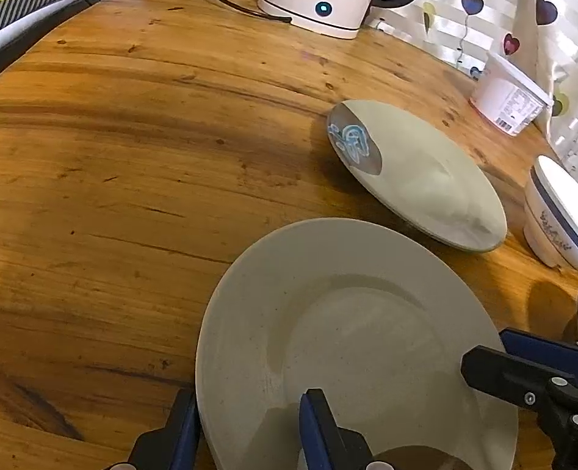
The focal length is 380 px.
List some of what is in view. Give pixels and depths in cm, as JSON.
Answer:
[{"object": "round wooden table", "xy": [67, 201], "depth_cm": 16.2}]

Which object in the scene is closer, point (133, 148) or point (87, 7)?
point (133, 148)

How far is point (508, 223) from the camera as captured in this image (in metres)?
0.295

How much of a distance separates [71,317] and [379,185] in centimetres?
17.7

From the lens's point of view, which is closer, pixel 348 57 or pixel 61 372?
pixel 61 372

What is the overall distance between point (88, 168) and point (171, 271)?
0.081 metres

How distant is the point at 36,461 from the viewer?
0.090 meters

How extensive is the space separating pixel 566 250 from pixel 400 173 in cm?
14.9

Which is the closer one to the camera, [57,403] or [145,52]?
[57,403]

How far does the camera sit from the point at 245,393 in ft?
0.372

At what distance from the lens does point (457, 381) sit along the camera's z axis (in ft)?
0.506

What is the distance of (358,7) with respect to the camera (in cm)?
43.0

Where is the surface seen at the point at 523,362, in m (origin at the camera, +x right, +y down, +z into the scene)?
(0.097, 0.046, 0.124)

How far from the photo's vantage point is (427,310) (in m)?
0.169

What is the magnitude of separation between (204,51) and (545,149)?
588 millimetres

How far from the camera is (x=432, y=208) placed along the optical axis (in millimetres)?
242

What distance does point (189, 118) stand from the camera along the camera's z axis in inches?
9.09

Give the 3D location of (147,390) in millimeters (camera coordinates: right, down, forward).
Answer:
(-51, 56, 121)
